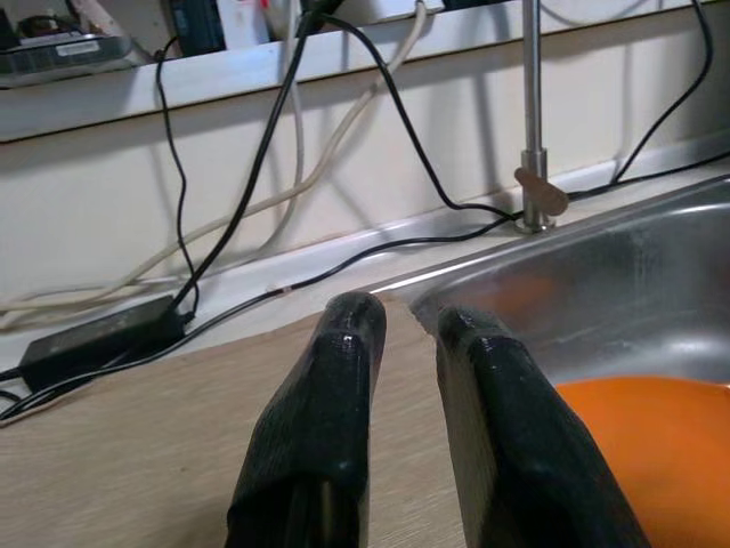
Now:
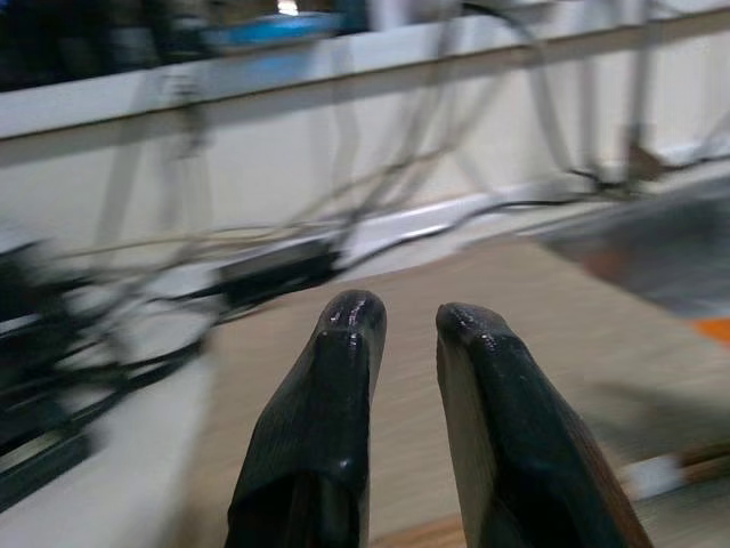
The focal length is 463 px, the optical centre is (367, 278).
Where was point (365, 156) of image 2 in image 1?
[217, 197]
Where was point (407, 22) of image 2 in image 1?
[261, 40]
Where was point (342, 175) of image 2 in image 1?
[189, 219]
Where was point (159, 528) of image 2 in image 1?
out of view
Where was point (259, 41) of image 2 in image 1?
[40, 72]
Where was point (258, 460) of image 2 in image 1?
on the gripper
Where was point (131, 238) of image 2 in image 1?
out of view
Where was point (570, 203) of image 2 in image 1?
[470, 239]
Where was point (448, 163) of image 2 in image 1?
[322, 199]
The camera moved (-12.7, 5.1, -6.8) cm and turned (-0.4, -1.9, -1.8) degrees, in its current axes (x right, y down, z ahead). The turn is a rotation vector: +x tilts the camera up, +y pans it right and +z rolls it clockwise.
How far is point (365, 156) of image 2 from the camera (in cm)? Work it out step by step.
In image 1: (217, 197)
Lens distortion: small
Without the rotation = (217, 197) rotated by (0.4, 1.9, 1.8) degrees = (236, 190)
Parallax in x = 236 − 365 = -129 px
Pixels from centre = 236 − 367 = -131 px
Depth = (focal length × move right − pixels from centre × move ahead) / parallax = (463 × (-12.7) − (-131) × (-6.8)) / (-129) = (-5880.1 − 890.8) / (-129) = -6770.9 / (-129) = 52.5 cm
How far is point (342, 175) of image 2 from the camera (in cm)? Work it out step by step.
In image 1: (189, 219)
Lens distortion: small
Without the rotation = (189, 219) rotated by (0.4, 1.9, 1.8) degrees = (208, 211)
Parallax in x = 208 − 342 = -134 px
Pixels from centre = 208 − 367 = -159 px
Depth = (focal length × move right − pixels from centre × move ahead) / parallax = (463 × (-12.7) − (-159) × (-6.8)) / (-134) = (-5880.1 − 1081.2) / (-134) = -6961.3 / (-134) = 52.0 cm
